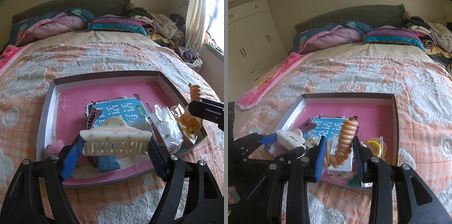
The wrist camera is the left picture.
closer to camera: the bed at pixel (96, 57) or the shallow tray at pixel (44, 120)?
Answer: The shallow tray.
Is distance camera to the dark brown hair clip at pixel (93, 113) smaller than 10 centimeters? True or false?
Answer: False.
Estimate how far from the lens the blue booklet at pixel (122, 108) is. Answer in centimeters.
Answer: 22.1 centimeters.
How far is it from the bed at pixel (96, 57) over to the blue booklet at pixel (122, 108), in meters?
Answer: 0.278 meters.
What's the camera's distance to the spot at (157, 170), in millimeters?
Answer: 73 millimeters.
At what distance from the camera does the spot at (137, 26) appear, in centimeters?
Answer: 82.0 centimeters.
